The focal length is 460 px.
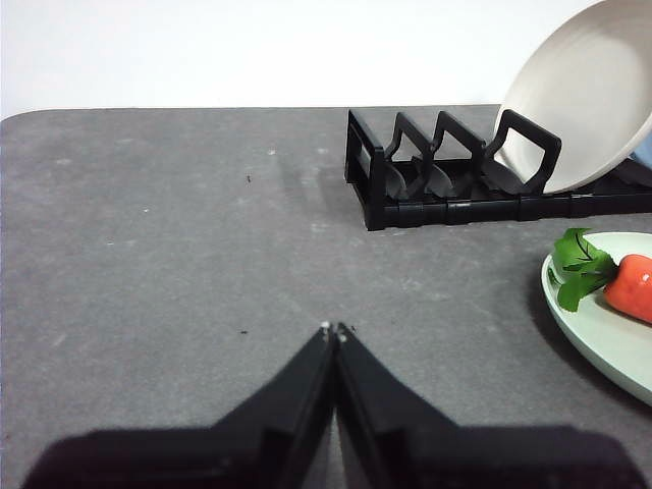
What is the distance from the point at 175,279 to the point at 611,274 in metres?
0.315

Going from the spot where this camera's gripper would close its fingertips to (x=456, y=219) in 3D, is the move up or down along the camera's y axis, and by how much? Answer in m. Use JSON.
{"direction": "up", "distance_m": 0.051}

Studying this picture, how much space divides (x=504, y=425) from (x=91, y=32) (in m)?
0.709

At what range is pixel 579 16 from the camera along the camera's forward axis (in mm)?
480

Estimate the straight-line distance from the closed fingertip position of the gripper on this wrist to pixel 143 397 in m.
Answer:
0.175

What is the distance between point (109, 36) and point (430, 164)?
1.708 ft

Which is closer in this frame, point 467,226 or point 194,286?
point 194,286

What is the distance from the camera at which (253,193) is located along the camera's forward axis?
480 mm

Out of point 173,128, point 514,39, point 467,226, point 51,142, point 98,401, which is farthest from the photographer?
point 514,39

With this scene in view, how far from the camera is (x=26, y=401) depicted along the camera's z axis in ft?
0.834

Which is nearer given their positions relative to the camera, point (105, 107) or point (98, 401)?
point (98, 401)

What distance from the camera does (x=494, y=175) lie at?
1.602 ft

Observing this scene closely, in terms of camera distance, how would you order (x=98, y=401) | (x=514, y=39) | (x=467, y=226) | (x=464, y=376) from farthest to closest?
(x=514, y=39) > (x=467, y=226) > (x=464, y=376) > (x=98, y=401)

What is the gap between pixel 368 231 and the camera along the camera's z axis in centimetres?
42.1

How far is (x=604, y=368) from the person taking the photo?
26.8 cm

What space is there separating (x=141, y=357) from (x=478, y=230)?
0.302 meters

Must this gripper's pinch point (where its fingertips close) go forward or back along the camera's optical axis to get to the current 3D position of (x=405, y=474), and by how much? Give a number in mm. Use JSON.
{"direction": "back", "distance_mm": 77}

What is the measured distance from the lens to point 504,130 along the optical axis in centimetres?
50.5

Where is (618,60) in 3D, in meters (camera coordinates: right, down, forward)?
(0.272, -0.176, 0.442)

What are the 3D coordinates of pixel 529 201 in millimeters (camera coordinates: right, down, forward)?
(185, -42, 439)

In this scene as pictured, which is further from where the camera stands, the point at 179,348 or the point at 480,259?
the point at 480,259

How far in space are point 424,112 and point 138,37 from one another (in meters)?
0.442

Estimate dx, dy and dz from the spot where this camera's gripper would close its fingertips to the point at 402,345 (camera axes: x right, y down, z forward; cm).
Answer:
(4.5, 3.9, 16.8)

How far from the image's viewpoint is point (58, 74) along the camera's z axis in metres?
0.672

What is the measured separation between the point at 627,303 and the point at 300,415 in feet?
1.022

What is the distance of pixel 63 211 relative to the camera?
1.416 feet

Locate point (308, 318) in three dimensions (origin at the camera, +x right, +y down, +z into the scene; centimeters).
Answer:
(-1.8, 5.1, 31.9)
